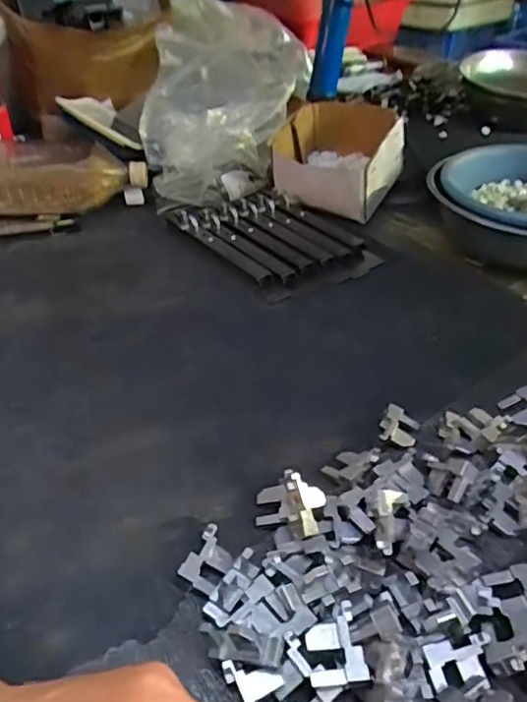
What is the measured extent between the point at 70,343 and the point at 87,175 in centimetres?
26.6

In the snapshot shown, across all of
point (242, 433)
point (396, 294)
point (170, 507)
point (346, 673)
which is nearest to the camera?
point (346, 673)

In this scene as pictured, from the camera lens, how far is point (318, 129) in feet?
2.482

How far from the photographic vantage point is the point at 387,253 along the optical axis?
2.064 feet

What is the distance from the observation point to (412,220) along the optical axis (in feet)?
2.288

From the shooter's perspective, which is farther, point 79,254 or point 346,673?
point 79,254

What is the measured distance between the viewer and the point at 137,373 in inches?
17.80

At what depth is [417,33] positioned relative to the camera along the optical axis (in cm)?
252.9

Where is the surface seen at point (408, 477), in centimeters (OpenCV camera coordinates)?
(9.6, 8.3, 37.1)

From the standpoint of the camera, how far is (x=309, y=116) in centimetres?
74.2

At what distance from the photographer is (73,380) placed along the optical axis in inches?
17.32

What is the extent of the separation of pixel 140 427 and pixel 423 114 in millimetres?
774

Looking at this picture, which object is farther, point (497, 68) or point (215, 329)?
point (497, 68)

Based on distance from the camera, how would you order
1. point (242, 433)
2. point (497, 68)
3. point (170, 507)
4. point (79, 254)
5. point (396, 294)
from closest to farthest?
point (170, 507) < point (242, 433) < point (396, 294) < point (79, 254) < point (497, 68)

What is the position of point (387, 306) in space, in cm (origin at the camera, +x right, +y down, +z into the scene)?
(11.6, -4.2, 52.4)

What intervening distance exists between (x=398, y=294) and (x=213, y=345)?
194 mm

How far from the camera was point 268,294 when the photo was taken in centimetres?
55.0

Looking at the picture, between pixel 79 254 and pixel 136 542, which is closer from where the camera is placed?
pixel 136 542

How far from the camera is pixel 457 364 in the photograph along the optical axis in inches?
18.65

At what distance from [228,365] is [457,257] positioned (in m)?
0.315

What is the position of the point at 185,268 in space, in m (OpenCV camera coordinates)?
(-0.081, -0.085, 0.580)

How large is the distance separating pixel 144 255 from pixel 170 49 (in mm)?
344

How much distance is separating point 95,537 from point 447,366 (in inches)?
11.97
